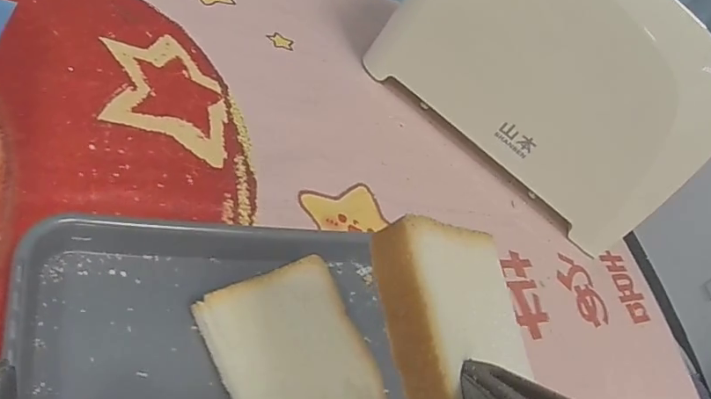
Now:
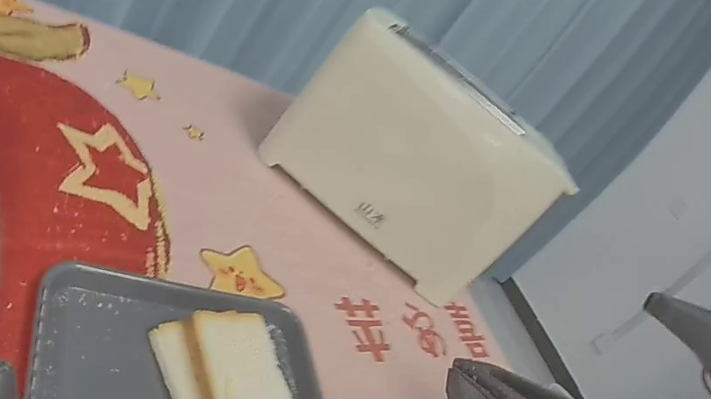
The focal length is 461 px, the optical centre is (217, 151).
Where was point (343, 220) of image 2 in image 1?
[479, 147]
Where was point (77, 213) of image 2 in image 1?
[124, 149]
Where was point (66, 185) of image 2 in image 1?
[109, 113]
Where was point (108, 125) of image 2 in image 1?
[168, 35]
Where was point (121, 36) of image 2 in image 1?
out of view
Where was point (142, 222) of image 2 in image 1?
[217, 158]
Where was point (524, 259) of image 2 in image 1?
hidden
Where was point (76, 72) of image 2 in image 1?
out of view
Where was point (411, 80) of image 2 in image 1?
out of view
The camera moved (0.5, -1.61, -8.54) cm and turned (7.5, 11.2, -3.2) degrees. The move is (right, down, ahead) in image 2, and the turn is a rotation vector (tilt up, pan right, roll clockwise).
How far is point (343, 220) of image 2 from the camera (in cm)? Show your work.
Same point in image 1: (479, 147)
Lens distortion: too large to triangulate
Estimated depth ≈ 39.5 cm
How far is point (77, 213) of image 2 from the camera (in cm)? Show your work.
Same point in image 1: (124, 149)
Lens distortion: small
Corrected for the turn = (124, 149) rotated by (-7.5, -11.2, 3.2) degrees = (22, 203)
Disparity in x = 22 - 77 = -55 px
Pixels from centre = 22 - 217 = -195 px
Depth = (focal length · move right - pixels from centre · move ahead) / disparity = (461 · 0.5 - (-195) · (-8.54)) / (-55) = (230.5 - 1665.3) / (-55) = -1434.8 / (-55) = 26.1 cm
